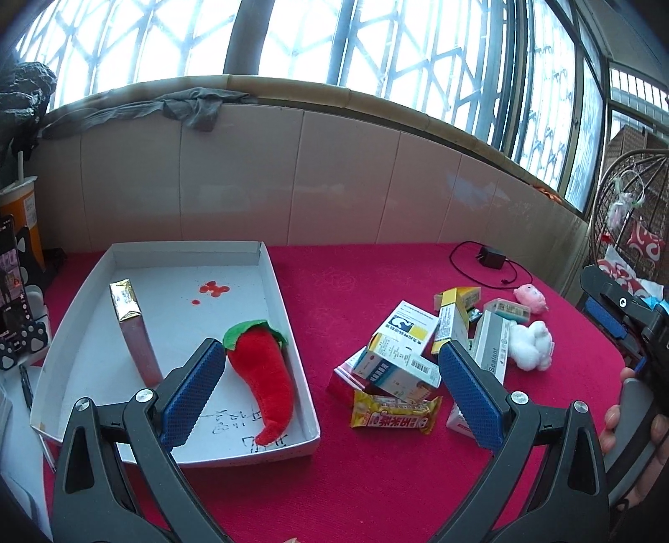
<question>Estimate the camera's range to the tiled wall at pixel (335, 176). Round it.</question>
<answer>Approx. 18 in.</answer>
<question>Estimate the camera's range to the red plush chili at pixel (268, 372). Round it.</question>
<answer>Approx. 8 in.</answer>
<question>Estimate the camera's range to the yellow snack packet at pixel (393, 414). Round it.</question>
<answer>Approx. 7 in.</answer>
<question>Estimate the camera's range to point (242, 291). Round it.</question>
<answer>Approx. 13 in.</answer>
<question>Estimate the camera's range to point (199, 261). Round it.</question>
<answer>Approx. 14 in.</answer>
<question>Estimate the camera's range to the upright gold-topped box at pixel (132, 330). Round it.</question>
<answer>Approx. 6 in.</answer>
